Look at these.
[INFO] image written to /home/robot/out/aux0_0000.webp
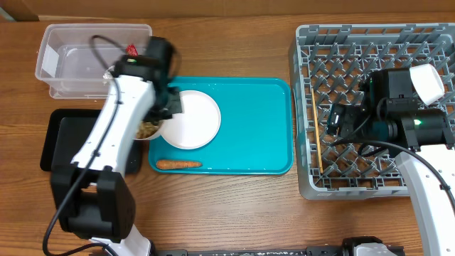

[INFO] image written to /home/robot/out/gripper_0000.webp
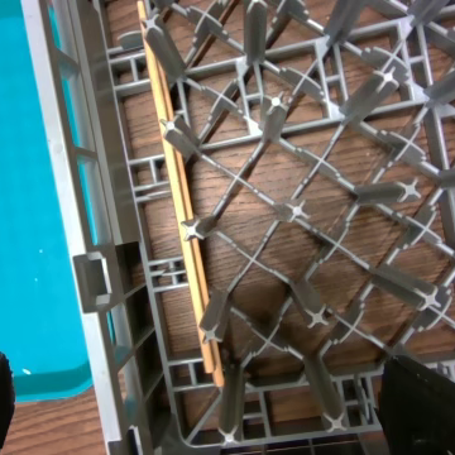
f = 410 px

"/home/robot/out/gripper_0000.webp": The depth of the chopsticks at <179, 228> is 28 cm.
